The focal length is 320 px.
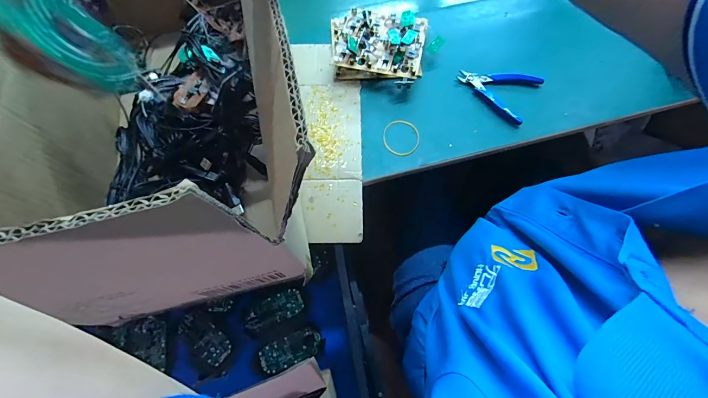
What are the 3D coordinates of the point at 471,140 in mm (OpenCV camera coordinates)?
(177, -88, 488)

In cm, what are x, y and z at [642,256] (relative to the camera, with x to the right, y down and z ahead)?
(12.7, 2.5, 14.2)

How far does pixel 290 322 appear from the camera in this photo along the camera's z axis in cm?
54.7

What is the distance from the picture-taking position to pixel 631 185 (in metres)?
0.190

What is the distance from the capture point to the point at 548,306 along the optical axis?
0.527 ft

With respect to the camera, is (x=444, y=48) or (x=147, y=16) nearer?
(x=444, y=48)

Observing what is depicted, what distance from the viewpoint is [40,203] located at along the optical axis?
33.3 centimetres

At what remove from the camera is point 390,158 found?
0.478m

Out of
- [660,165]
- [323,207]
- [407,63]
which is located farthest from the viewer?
[407,63]

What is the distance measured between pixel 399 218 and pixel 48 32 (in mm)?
782

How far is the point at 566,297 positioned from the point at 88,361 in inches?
7.35

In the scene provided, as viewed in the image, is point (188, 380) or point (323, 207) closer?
point (323, 207)

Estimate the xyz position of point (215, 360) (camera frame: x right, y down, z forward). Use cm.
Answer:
(-22.5, 26.3, 52.4)

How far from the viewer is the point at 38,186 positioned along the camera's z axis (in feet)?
1.102

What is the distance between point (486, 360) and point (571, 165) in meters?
0.844

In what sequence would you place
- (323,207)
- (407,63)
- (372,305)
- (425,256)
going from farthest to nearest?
(372,305), (425,256), (407,63), (323,207)

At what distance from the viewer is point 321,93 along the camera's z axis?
0.518m

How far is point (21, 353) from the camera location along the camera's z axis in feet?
0.208

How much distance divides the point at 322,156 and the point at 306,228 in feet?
0.357

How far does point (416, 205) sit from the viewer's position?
2.844 feet

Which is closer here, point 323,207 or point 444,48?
point 323,207

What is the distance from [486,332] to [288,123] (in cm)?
41.4

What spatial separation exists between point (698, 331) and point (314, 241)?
363 millimetres
